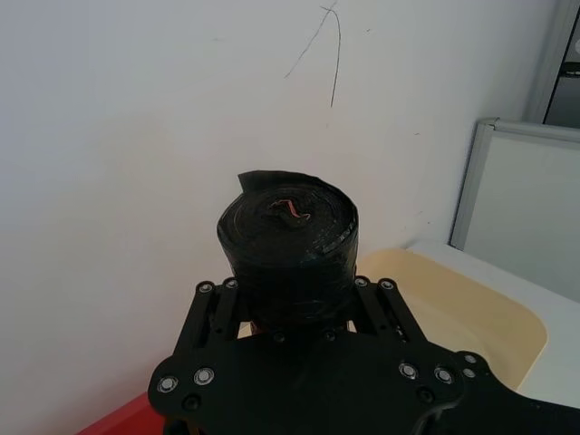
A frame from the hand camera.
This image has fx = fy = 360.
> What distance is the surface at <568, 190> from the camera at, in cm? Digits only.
64.3
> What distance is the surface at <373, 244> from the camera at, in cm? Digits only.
64.4
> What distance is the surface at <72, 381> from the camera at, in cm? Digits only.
34.7
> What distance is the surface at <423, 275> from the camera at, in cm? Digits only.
56.4
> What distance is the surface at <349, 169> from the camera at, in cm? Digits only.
51.6
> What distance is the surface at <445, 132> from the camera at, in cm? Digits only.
65.6
